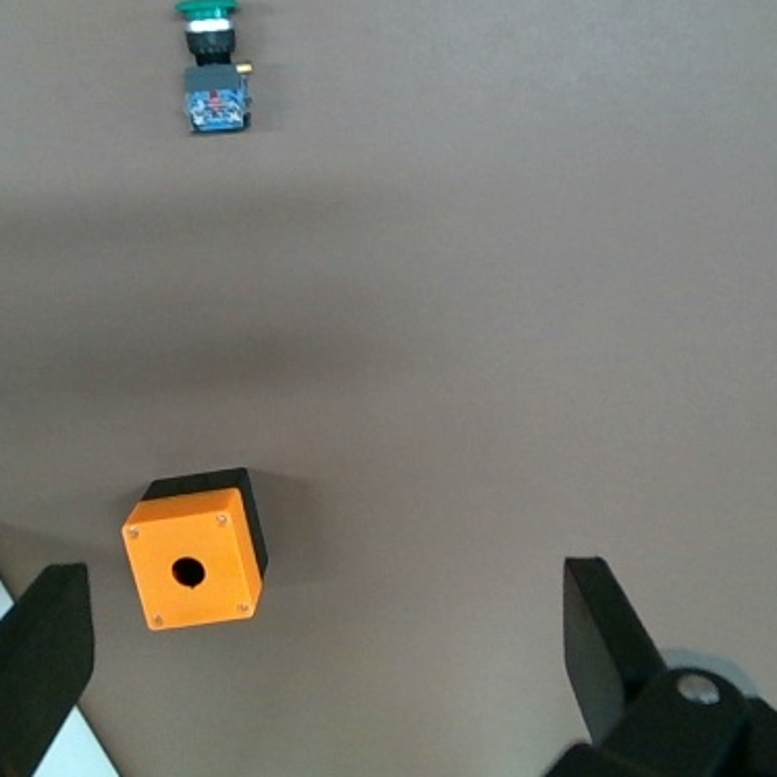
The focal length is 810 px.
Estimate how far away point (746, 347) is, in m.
0.542
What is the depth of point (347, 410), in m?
0.560
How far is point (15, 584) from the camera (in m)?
0.596
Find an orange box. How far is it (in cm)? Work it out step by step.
Position in the image: (194, 537)
Opposite edges: (183, 476), (207, 622)
Apparent size = √((207 − 183)² + (622 − 476)²) = 148 px
Physical size ≈ 9.8 cm
Distance from the camera = focal length × physical size ÷ apparent size = 810 × 9.8 ÷ 148 = 53.6 cm
